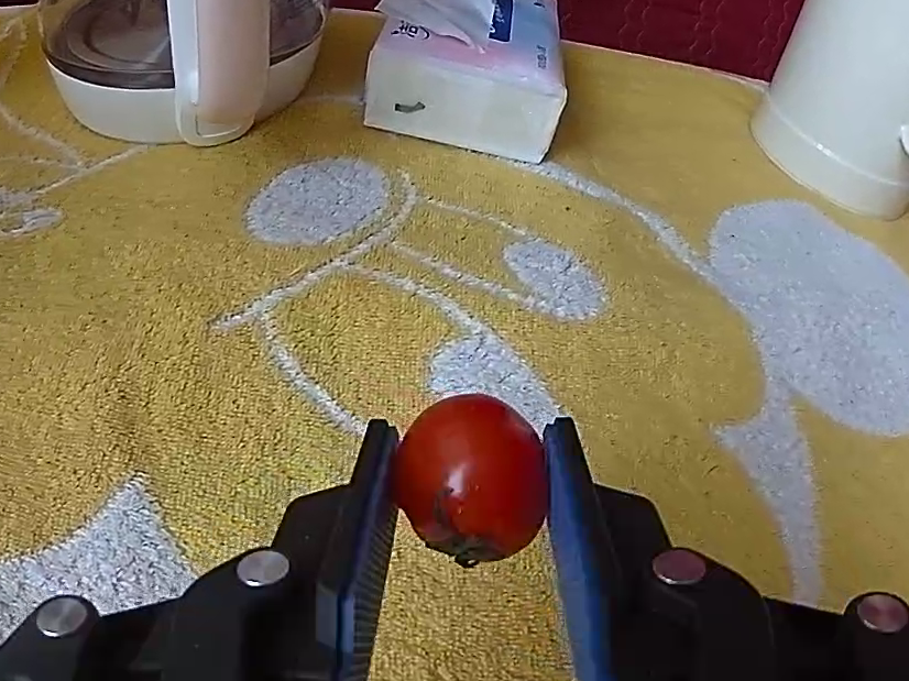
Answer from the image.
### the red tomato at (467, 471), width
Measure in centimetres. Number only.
2.8

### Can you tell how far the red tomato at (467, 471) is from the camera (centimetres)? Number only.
10.6

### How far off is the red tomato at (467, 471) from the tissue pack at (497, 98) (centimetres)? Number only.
23.2

